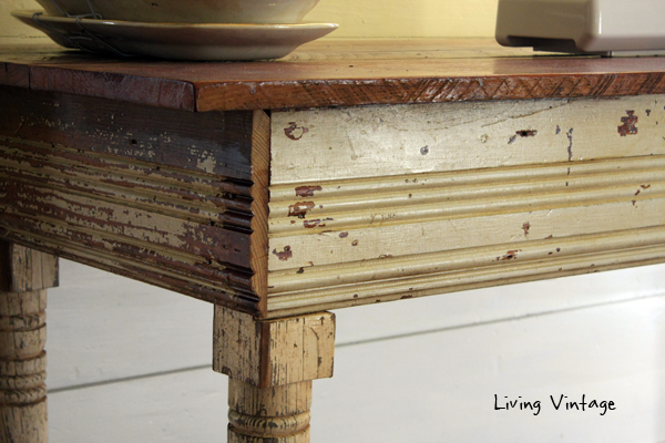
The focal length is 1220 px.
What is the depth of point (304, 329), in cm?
115.9
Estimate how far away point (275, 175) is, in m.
1.092
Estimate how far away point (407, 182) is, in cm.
116.1
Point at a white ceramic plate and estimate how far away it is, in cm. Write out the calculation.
Position in the image: (177, 37)
Edges: (11, 12), (333, 30)
Size in pixels = sqrt((333 - 11)**2 + (30 - 12)**2) = 323 px
Actual size ~ 34.0 cm
Depth = focal length * actual size / size in pixels = 1220 * 34.0 / 323 = 128.4 cm
